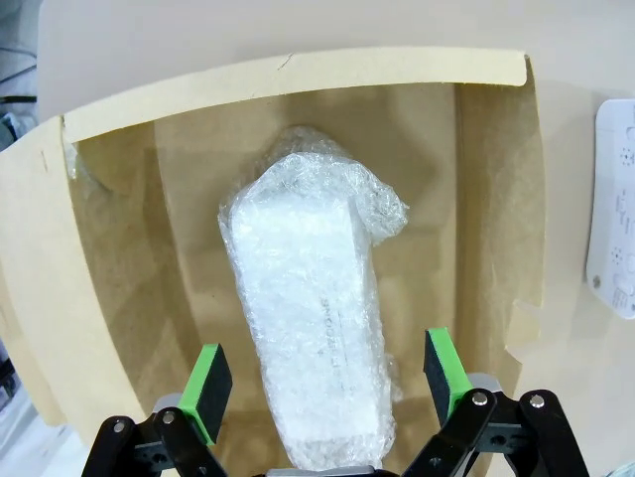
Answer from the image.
Find the distance between the point at [66, 414] and the camera.
[A] 20.8 centimetres [B] 9.7 centimetres [C] 4.5 centimetres

A

What's the z-distance of the point at [493, 401] from the camera?
[A] 14.4 centimetres [B] 9.2 centimetres

B

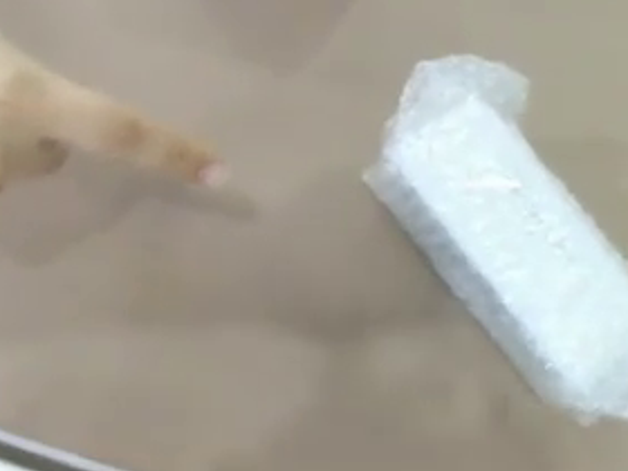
Find the distance between the point at [348, 220] and the camera.
[A] 41.3 centimetres [B] 62.9 centimetres

A

What's the z-distance of the point at [61, 433] from the camera?
[A] 40.8 centimetres [B] 27.2 centimetres

A

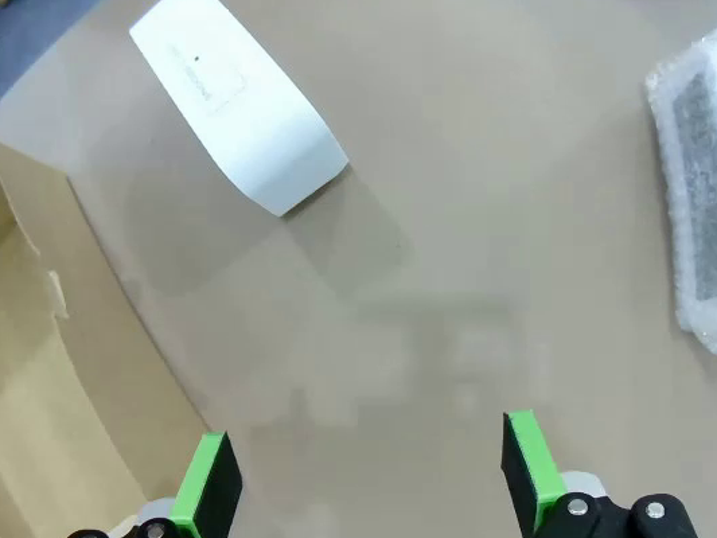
Find the distance between the point at [35, 232] and the camera.
[A] 21.7 centimetres [B] 197.5 centimetres [C] 94.5 centimetres [D] 45.3 centimetres

A

What's the z-distance of the bare white clock at pixel [237, 96] from the camera?
[A] 119.1 centimetres [B] 36.6 centimetres [C] 66.0 centimetres [D] 20.3 centimetres

D

